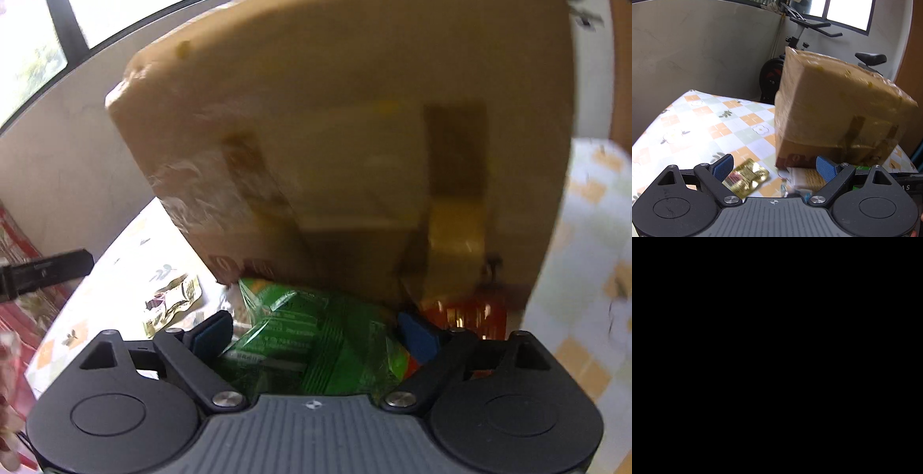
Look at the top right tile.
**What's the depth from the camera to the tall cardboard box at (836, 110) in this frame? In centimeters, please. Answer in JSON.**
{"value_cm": 20.4}

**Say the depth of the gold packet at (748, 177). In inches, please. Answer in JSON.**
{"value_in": 9.9}

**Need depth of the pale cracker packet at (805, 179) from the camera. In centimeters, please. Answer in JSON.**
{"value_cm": 25.3}

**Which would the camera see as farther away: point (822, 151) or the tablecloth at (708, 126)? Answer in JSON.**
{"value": "tablecloth at (708, 126)"}

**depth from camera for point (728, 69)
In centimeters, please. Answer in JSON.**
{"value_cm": 117.3}

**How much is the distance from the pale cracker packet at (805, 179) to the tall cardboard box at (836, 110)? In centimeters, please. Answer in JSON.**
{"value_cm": 13.8}

